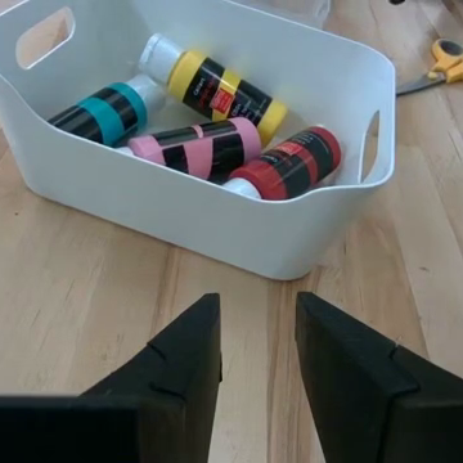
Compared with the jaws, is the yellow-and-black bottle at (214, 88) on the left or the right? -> Left
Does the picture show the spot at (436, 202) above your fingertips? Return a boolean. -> True
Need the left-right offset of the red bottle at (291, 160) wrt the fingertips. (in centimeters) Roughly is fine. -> Right: 3cm
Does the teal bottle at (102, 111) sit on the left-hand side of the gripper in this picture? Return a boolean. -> True
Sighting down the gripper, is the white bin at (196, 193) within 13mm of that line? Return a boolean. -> False
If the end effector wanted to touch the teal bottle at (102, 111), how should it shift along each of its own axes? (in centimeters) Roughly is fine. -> Left: 8cm; up: 4cm; forward: 15cm
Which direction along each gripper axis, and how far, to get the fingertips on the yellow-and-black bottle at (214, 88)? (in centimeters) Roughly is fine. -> Left: 2cm; up: 5cm; forward: 18cm
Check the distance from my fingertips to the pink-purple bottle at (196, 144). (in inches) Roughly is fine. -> 5in
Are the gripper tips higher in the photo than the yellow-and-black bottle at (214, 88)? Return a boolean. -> False
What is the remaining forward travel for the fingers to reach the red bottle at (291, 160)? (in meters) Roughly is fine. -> 0.14m
